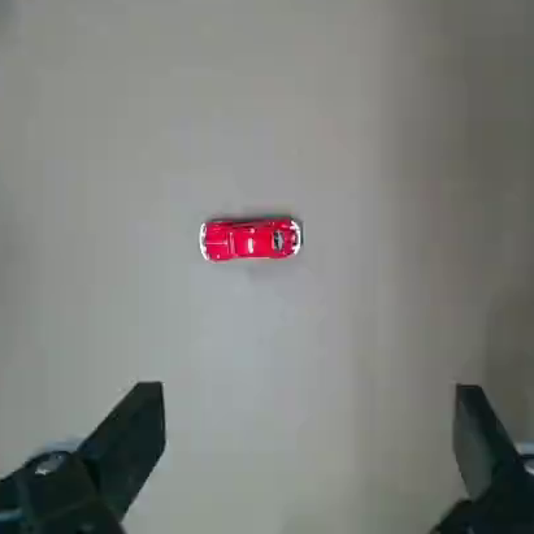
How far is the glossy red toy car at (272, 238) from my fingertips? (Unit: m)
0.429 m, roughly.
